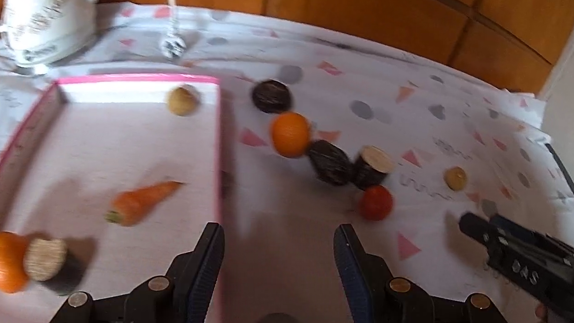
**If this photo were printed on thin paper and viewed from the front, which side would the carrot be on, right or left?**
left

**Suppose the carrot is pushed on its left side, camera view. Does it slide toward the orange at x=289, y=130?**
yes

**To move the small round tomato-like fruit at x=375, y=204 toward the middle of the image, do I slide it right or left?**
left

